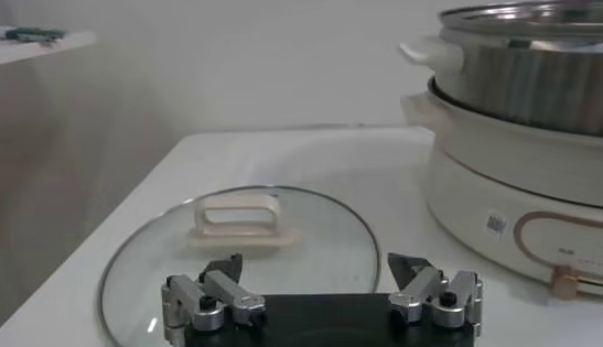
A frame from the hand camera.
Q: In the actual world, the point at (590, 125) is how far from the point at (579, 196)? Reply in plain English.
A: Just about 6 cm.
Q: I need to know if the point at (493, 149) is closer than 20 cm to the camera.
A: no
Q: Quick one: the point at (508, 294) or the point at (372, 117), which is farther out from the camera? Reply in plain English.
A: The point at (372, 117), by depth.
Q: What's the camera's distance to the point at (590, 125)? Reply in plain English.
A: Close to 25 cm.
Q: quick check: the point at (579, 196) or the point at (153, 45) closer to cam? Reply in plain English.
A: The point at (579, 196) is closer to the camera.
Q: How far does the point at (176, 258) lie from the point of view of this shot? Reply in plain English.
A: Maybe 39 cm.
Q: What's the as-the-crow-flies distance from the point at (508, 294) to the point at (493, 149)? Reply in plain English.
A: Estimated: 13 cm.
